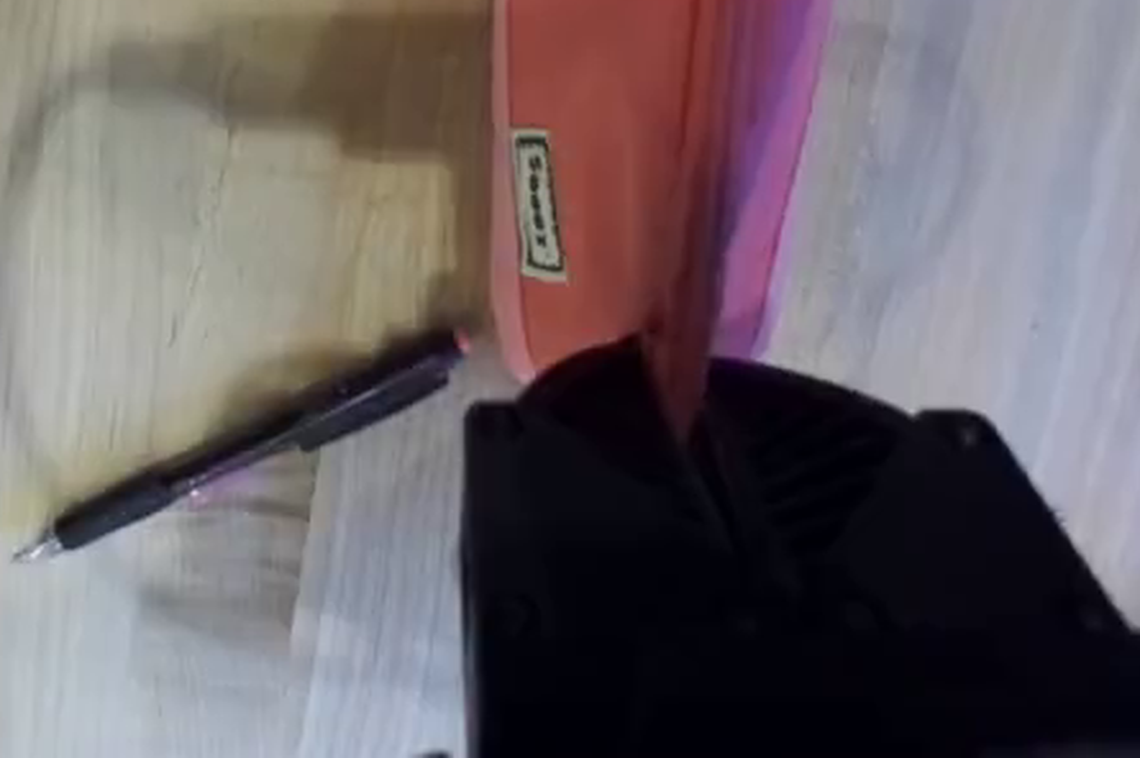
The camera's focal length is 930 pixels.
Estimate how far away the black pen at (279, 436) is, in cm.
27.7
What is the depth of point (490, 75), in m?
0.262
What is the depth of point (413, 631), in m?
0.284
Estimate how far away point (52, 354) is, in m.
0.270
